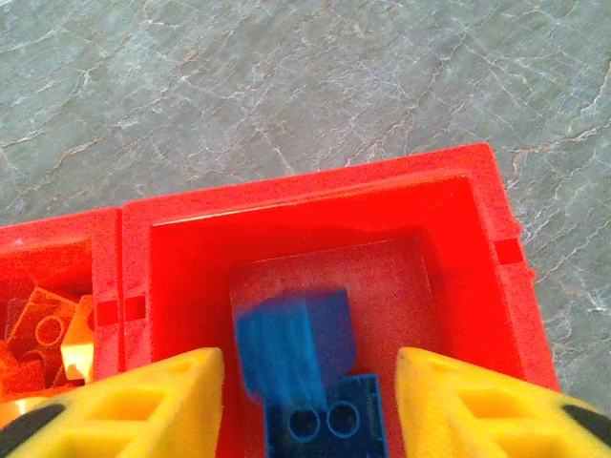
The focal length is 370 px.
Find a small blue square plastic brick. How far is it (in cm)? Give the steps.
Pixel: (347, 429)
Endpoints: (266, 421), (382, 416)
Size in pixels = sqrt((382 - 266)**2 + (421 - 416)**2) = 116 px
Physical size ~ 4.7 cm
Depth = focal length * physical size / size in pixels = 370 * 4.7 / 116 = 15.0 cm
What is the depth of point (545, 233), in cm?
18.2
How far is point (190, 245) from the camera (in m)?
0.13
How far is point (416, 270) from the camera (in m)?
0.18
